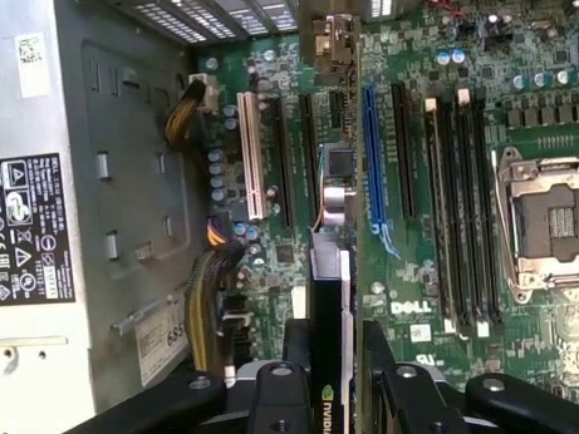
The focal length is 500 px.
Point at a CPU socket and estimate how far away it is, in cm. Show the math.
Pixel: (562, 203)
Opposite edges: (558, 158), (566, 286)
Span in the image = sqrt((566 - 558)**2 + (286 - 158)**2) = 128 px
True span ~ 8.2 cm
Distance = focal length * true span / span in the image = 500 * 8.2 / 128 = 32.0 cm
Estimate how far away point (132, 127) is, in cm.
26.6
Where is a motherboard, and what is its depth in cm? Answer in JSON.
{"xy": [530, 221], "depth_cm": 31.6}
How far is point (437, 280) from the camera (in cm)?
32.9
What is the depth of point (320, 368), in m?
0.15
